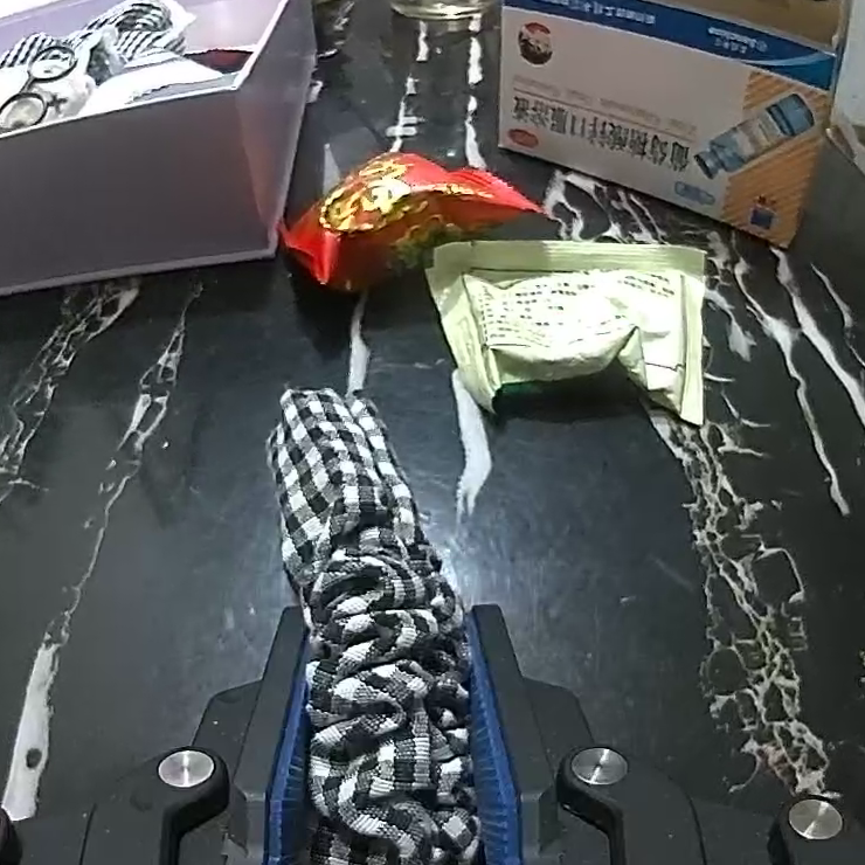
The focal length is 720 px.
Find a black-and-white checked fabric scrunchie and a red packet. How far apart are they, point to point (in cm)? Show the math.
Black-and-white checked fabric scrunchie: pixel (388, 668), depth ≈ 10.1 cm
Red packet: pixel (394, 209), depth ≈ 18.3 cm
Gap in the image plane ≈ 9.3 cm
Depth gap = 18.3 - 10.1 = 8.2 cm
Distance = √(gap in the image plane² + depth gap²) = √(9.3² + 8.2²) = 12.4 cm
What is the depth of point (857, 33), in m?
1.404
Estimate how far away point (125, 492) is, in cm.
16.1
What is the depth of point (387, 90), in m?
0.315
